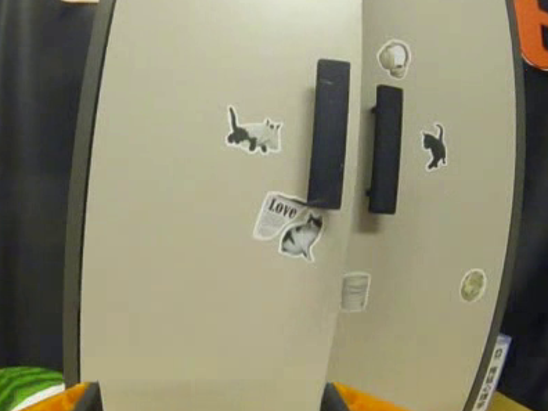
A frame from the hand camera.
Prompt: What distance separates the point at (x=526, y=296) from the point at (x=50, y=359)? In centimeters, please.
Response: 124.0 centimeters

Prompt: what is distance of the point at (x=8, y=46) to the camera
In centimeters, please.
Response: 85.2 centimeters

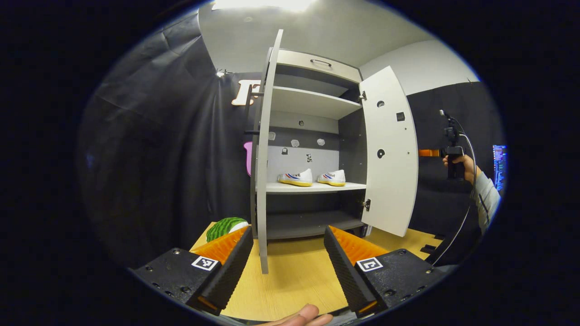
Prompt: What distance separates the shoe cabinet at pixel (x=312, y=149) from the point at (x=223, y=242)? In centimeters, please.
Response: 74.6 centimeters

Prompt: what is distance of the shoe cabinet at pixel (x=312, y=149) to the camera
In centimeters, please.
Response: 80.1 centimeters

